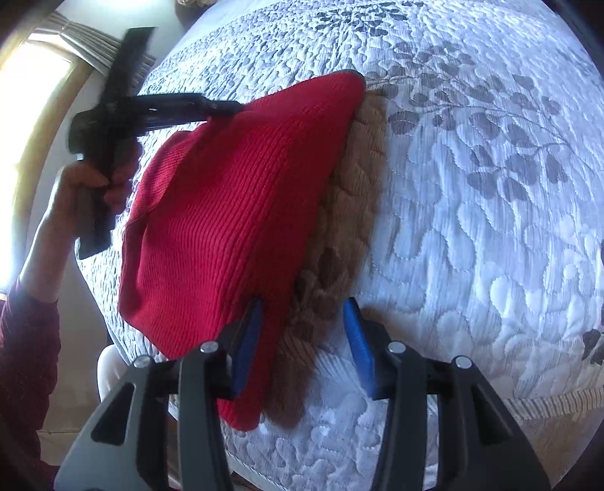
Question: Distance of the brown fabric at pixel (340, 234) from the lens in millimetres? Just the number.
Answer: 150

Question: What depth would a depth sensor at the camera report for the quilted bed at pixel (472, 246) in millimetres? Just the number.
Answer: 107

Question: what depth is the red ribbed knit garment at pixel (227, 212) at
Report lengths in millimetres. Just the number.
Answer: 129

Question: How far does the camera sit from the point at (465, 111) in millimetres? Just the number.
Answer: 122

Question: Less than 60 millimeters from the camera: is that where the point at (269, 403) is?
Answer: Nope.

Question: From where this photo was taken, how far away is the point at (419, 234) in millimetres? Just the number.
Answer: 124

